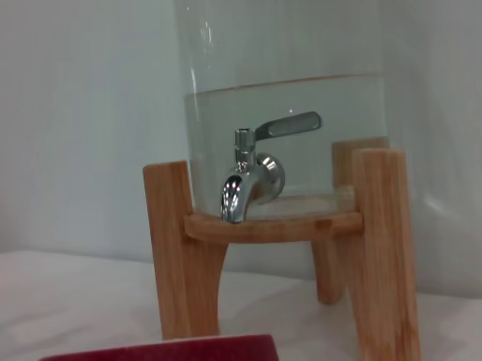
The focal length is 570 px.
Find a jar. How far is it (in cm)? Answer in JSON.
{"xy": [276, 7], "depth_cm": 37.9}
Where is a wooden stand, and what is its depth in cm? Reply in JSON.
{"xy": [362, 246], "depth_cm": 36.9}
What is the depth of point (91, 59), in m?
0.740
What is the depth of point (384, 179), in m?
0.351
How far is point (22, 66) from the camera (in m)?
0.833
